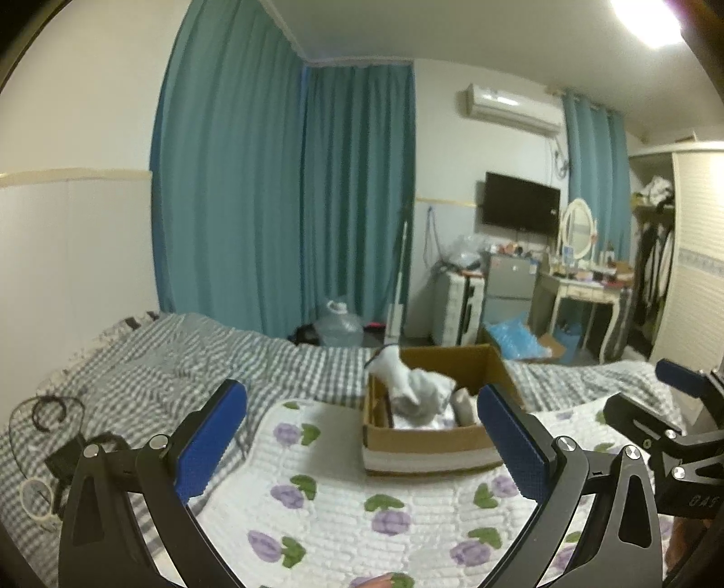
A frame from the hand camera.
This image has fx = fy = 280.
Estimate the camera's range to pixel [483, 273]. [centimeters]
179 cm
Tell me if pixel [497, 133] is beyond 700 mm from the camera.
yes
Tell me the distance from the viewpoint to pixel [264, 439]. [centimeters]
38 cm
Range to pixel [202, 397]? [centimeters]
39 cm
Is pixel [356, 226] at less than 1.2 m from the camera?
no
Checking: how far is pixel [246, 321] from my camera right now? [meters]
1.51 m
